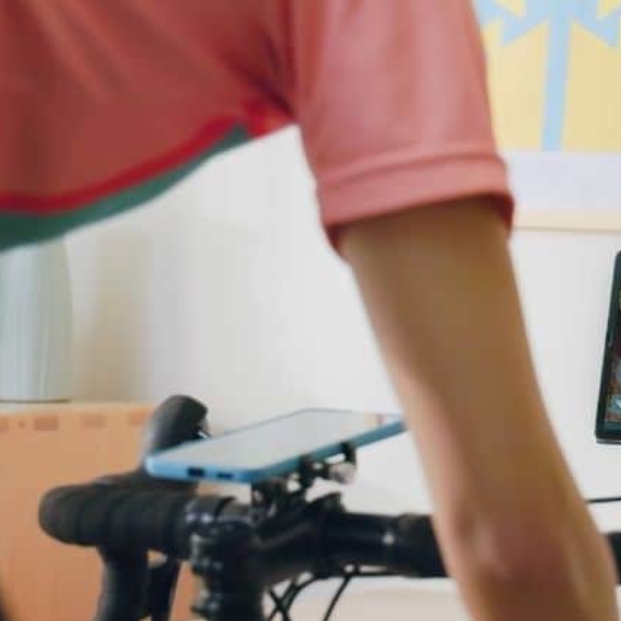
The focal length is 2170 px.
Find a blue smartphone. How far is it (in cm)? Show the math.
Pixel: (272, 447)
Opposite edges: (150, 473), (400, 418)
Span in the image = √((400 − 150)² + (473 − 418)²) = 256 px
Actual span ≈ 14.7 cm
Distance from the camera = focal length × actual span ÷ span in the image = 2170 × 14.7 ÷ 256 = 124.6 cm
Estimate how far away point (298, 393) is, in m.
2.620
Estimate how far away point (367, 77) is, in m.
0.996
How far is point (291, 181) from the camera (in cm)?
262.1
